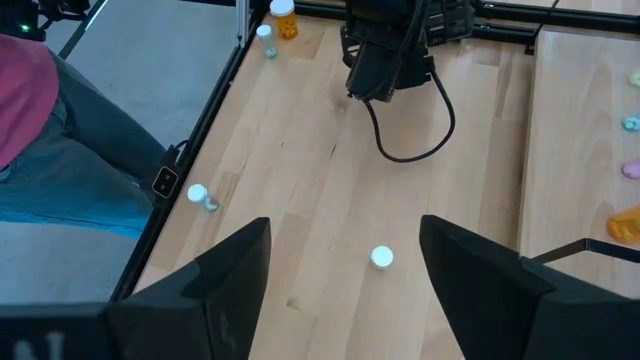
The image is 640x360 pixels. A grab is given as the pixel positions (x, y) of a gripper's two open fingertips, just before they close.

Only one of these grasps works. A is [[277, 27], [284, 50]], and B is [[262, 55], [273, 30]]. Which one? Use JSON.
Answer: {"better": "B", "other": "slips"}

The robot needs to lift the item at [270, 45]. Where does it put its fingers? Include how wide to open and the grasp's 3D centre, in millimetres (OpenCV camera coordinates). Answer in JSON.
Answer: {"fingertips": [[257, 42], [279, 43]], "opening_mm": 45, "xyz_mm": [-96, -255, 615]}

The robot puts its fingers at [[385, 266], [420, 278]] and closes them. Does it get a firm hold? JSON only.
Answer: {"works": false, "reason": "finger_hits_object"}

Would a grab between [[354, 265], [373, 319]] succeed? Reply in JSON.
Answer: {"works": false, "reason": "misses"}

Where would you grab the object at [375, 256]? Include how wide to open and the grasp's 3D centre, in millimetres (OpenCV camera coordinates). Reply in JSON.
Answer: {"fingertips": [[364, 254], [398, 265]], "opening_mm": 47, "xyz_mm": [83, 112, 433]}

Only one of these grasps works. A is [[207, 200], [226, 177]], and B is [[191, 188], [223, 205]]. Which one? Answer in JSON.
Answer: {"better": "B", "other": "finger_hits_object"}

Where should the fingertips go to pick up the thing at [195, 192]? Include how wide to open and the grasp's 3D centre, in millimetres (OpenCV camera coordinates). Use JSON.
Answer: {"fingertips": [[195, 211], [214, 187]], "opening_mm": 46, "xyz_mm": [-176, 35, 499]}

